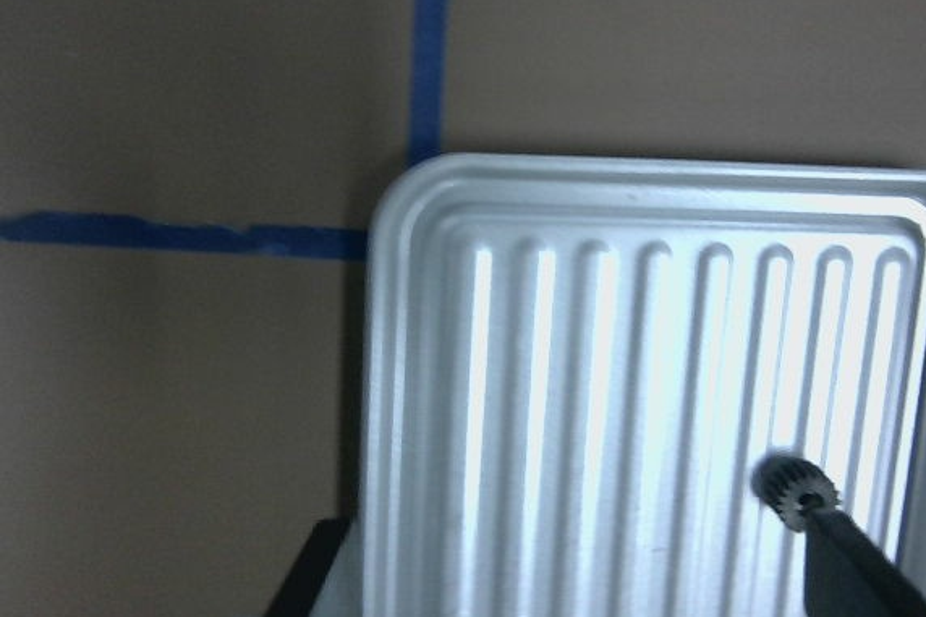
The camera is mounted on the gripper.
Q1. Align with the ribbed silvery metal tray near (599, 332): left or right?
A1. right

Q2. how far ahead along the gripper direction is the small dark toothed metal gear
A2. 0.086 m

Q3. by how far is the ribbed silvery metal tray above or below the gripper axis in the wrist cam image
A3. 0.026 m up

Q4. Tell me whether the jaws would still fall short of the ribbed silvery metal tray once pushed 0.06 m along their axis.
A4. yes

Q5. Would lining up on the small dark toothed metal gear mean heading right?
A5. yes

